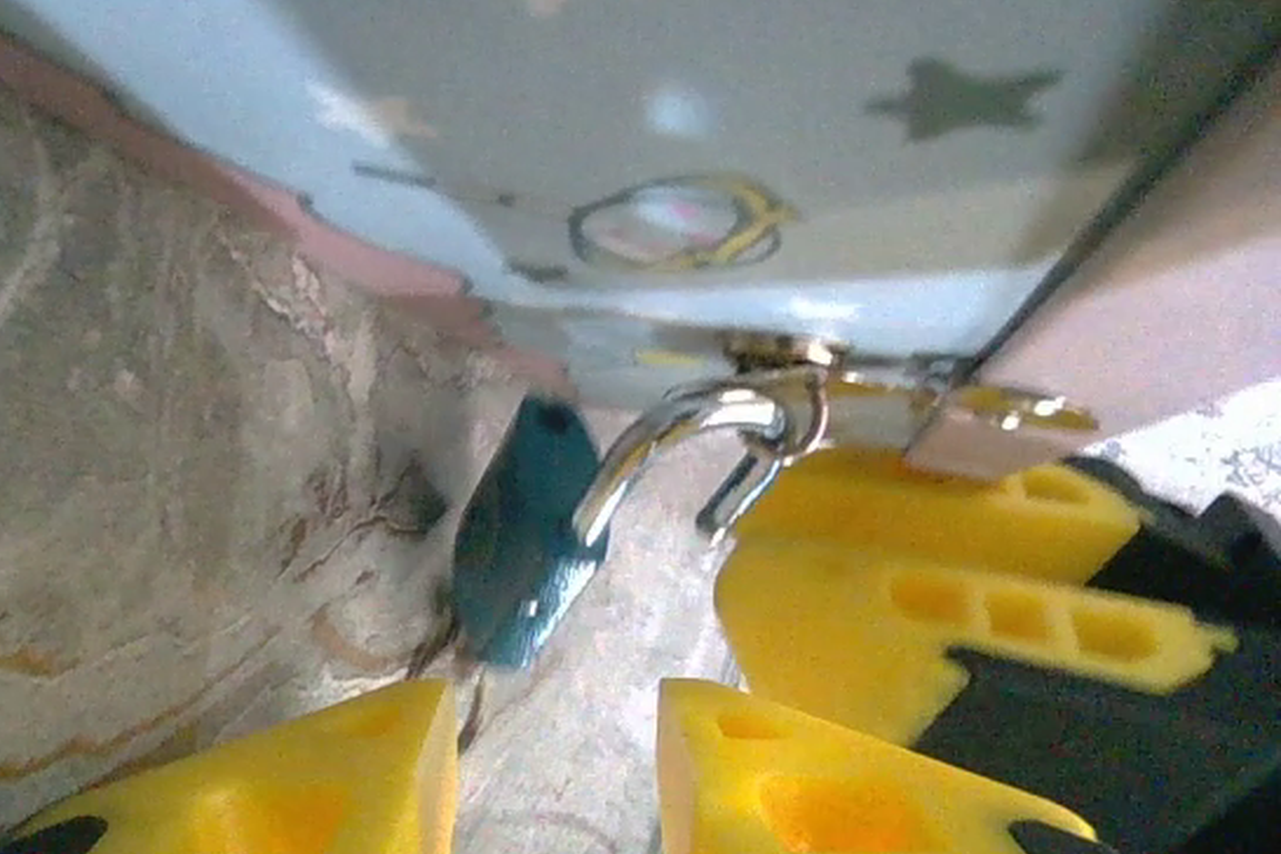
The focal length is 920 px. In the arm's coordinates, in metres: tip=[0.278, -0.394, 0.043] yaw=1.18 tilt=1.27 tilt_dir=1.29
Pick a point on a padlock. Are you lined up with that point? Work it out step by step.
Padlock: at (526, 536)
Going straight down, the gripper lands at: (328, 680)
Error right in the image: about 0.017 m
Error up in the image: about 0.011 m
Image right, in the arm's axes = (cos(yaw), sin(yaw)) = (cos(1.18), sin(1.18)) = (0.381, 0.925)
Image up, in the arm's axes = (-sin(yaw), cos(yaw)) = (-0.925, 0.381)
Move = error right * image right + error up * image up = 0.017 * (0.381, 0.925) + 0.011 * (-0.925, 0.381) = (-0.004, 0.020) m
Goal = tip + move = (0.278, -0.394) + (-0.004, 0.020) = (0.274, -0.374) m
Length of the move = sqrt((-0.004)^2 + 0.020^2) = 0.02040 m
Lined up (within 0.02 m)? 0.02040 >= 0.02, so no
